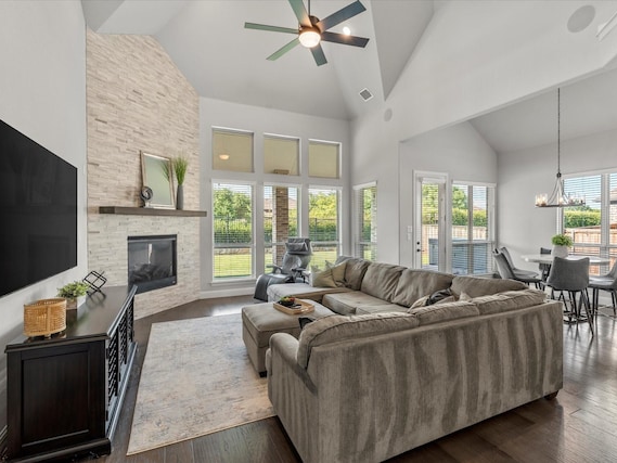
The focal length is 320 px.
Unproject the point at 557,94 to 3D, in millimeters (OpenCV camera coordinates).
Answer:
(4147, -2269, 5268)

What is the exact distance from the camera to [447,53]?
4.83m

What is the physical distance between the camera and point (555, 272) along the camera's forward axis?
13.3 ft

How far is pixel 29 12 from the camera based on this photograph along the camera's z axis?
2.44 metres

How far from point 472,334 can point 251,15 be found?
5.72 metres

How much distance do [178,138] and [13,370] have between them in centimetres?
445

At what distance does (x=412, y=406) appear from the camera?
1.80 m

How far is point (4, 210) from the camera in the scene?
1913mm

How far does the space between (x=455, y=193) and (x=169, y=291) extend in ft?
19.3

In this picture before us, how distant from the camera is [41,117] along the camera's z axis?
8.83 ft

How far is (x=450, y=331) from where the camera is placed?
6.32ft

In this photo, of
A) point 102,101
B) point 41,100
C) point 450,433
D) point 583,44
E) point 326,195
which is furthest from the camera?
point 326,195

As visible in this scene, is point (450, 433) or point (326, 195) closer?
point (450, 433)

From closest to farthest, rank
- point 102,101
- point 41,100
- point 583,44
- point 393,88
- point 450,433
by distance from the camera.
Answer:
point 450,433 → point 41,100 → point 583,44 → point 102,101 → point 393,88

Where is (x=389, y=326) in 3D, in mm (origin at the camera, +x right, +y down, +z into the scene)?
(455, 532, 1792)

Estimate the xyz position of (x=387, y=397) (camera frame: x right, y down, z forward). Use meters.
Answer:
(0.42, 0.88, 1.71)

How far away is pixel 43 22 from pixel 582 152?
7.77 metres

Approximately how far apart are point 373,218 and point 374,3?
3.74 meters

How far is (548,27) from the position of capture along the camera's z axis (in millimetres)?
3536

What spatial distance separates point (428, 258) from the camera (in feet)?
20.8

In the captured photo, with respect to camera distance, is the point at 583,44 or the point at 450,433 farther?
the point at 583,44

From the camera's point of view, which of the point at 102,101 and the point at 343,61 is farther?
the point at 343,61

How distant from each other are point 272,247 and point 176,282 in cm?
203
